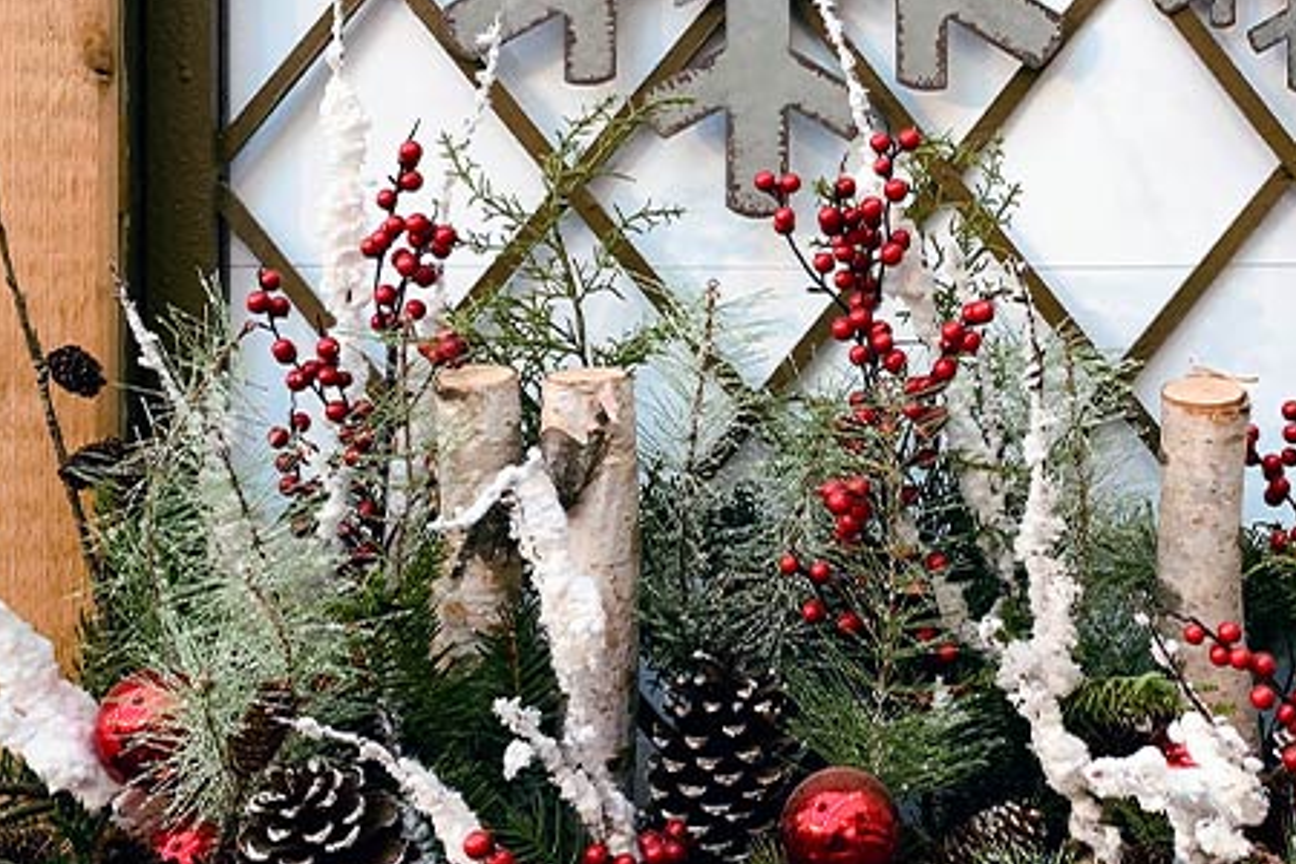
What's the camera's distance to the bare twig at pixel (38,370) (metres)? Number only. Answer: 1.62
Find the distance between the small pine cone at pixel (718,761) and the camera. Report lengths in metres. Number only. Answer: 1.50
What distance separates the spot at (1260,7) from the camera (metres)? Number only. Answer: 1.80
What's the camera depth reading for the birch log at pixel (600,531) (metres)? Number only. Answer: 1.51
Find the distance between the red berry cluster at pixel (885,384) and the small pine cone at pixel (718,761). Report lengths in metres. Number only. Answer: 0.24
